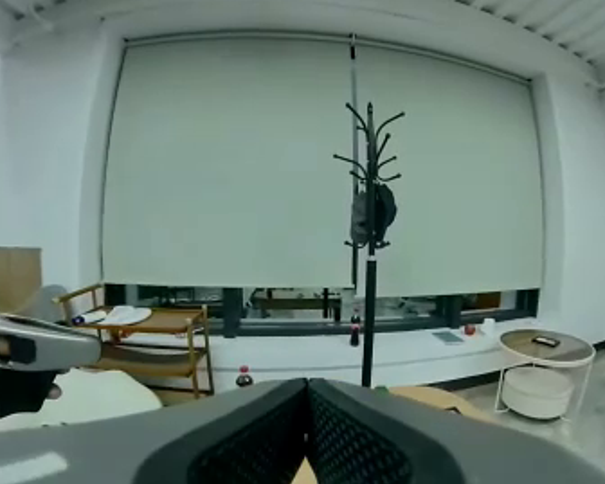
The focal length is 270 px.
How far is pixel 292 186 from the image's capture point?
173.9cm

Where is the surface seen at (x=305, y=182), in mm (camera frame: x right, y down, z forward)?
(17, -388, 1744)

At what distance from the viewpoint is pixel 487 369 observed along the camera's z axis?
65.08 inches

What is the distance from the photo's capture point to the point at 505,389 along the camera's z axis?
134.3 cm

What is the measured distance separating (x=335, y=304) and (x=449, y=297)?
0.90 meters

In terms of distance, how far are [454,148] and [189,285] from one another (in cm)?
212.2

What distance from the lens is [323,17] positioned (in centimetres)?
156.7

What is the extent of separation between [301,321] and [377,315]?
59.1cm

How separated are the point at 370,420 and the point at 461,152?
2.23m

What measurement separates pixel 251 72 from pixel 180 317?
5.334ft

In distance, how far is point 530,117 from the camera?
1.88 meters

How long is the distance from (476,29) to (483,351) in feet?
7.82

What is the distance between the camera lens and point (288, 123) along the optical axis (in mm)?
1726

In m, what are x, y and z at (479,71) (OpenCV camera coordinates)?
(1.497, -1.452, 1.831)

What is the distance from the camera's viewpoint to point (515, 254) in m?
1.88

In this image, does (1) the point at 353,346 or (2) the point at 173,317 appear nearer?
(2) the point at 173,317

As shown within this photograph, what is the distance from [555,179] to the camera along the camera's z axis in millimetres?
1760

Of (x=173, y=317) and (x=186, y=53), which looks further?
(x=186, y=53)

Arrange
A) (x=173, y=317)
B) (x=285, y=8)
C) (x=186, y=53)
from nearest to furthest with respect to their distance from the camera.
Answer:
(x=173, y=317) < (x=285, y=8) < (x=186, y=53)

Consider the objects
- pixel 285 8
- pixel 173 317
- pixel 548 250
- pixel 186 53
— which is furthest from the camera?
pixel 548 250

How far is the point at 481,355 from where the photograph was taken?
164.6 cm

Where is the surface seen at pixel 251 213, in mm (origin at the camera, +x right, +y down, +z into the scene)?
(-330, -185, 1723)
